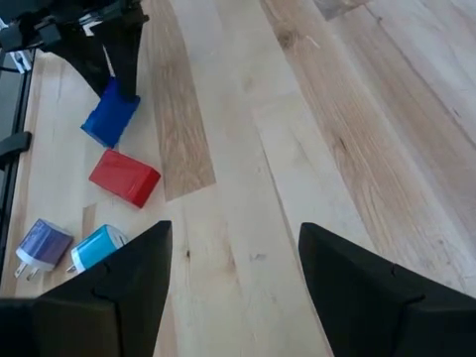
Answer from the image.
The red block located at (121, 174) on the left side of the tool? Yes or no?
yes

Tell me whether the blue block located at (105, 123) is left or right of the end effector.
left

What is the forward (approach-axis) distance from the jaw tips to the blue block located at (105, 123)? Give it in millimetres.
210 millimetres

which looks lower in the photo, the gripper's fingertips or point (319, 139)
the gripper's fingertips

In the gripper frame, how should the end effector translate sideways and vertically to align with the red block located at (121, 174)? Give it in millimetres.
left: 85 millimetres, then down: 38 millimetres

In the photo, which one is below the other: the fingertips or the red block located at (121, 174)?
the fingertips

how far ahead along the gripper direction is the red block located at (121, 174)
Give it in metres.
0.170 metres

